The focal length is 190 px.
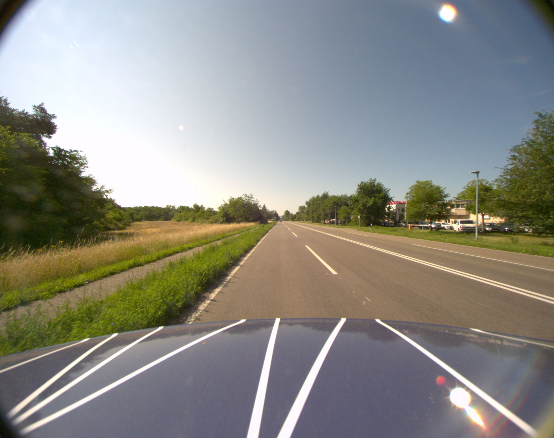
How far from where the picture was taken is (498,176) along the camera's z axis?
1635 centimetres

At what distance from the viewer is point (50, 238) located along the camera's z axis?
14.3 meters

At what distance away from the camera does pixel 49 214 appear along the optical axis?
55.8 feet

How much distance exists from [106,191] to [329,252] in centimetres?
3816

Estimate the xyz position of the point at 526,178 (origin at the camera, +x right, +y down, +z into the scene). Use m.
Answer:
(18.78, -3.24, 14.71)

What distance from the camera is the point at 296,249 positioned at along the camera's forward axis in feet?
35.2

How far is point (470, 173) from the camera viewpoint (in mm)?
14874

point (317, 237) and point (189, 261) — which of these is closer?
point (189, 261)

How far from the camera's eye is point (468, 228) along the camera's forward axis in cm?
2696

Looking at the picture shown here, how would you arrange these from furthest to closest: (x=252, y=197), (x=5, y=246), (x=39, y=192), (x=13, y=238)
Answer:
1. (x=252, y=197)
2. (x=39, y=192)
3. (x=13, y=238)
4. (x=5, y=246)

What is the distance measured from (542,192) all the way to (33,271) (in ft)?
87.3

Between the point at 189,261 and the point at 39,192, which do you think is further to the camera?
the point at 39,192

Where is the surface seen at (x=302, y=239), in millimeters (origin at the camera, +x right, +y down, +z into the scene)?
(1975, 1468, 15797)

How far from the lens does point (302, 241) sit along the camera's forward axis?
574 inches

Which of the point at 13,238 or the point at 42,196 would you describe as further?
the point at 42,196

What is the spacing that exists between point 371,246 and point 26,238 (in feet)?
76.4

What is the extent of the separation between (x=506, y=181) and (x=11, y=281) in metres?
27.9

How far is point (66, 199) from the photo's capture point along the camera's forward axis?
777 inches

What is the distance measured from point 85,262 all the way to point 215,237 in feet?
31.9

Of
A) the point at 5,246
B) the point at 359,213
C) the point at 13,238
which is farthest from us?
the point at 359,213

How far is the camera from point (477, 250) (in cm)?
1039

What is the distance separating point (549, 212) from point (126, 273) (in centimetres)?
2670

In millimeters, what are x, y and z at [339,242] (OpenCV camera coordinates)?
(4093, 1425, 12911)
